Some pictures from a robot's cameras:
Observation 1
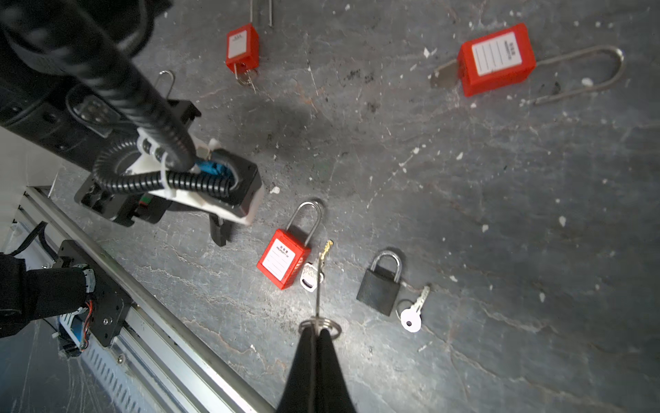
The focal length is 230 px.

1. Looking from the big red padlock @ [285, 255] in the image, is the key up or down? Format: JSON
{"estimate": "down"}
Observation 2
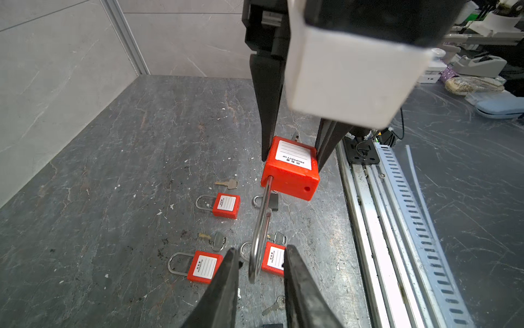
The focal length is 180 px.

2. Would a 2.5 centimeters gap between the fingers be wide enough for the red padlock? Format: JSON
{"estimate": false}
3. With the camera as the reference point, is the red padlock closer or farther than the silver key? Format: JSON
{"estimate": "closer"}
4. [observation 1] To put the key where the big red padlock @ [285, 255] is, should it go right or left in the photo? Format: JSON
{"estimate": "left"}
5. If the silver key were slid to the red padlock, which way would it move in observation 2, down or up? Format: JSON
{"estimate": "up"}
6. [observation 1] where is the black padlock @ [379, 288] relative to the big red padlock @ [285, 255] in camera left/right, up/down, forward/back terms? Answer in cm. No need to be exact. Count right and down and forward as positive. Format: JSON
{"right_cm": 9, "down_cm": 2, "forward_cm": -3}
